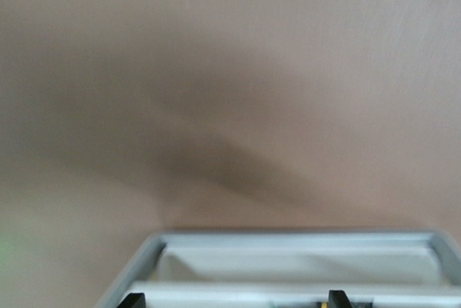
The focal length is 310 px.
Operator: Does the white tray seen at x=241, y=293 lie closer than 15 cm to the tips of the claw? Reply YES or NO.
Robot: YES
